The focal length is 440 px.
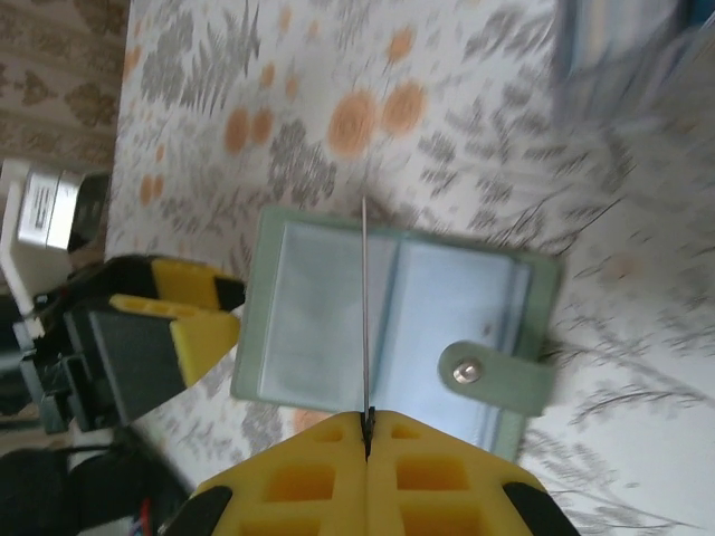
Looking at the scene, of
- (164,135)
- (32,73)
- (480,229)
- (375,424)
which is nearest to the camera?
(375,424)

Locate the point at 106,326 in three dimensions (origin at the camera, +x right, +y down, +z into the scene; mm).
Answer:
(-116, 27, 197)

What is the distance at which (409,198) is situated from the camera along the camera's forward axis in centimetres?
23.5

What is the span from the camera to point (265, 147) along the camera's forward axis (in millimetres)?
340

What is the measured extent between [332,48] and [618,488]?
28.4 cm

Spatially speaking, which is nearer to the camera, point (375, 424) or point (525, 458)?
point (375, 424)

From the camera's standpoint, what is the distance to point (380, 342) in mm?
226

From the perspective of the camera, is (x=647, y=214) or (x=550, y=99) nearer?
(x=647, y=214)

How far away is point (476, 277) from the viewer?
0.662 ft

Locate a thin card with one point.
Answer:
(366,303)

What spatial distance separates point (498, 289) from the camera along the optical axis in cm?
19.4

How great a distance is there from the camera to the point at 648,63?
0.12 meters

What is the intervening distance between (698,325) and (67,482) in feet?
1.65

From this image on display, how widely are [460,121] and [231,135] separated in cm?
23.5

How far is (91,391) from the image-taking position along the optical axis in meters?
0.21

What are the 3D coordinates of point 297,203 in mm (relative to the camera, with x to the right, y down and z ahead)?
(-44, -45, 306)

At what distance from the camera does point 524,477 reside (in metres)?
0.06

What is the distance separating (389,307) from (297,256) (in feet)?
0.17

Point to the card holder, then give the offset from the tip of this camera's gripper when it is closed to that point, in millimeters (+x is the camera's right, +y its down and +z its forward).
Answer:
(313, 323), offset (-25, -8, 124)
